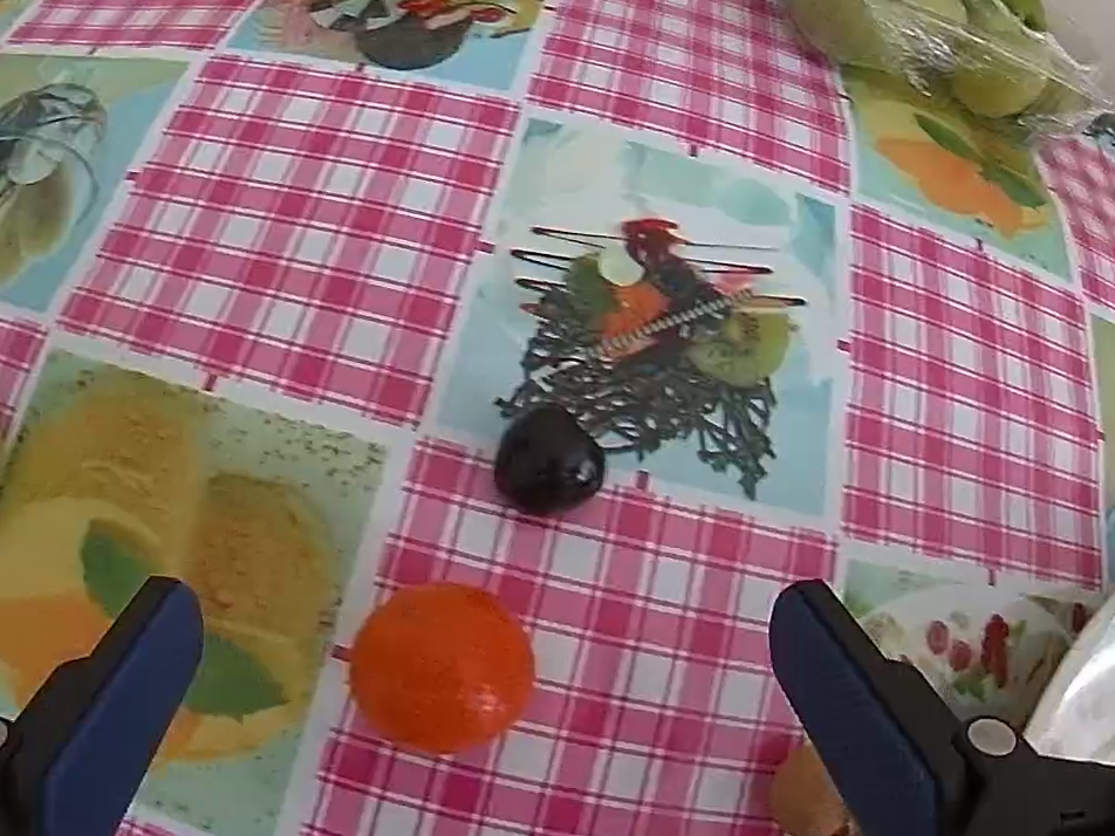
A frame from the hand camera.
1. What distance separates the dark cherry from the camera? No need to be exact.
17 cm.
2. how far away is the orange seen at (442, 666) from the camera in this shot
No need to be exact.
I'd say 14 cm.
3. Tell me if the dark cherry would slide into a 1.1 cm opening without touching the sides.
no
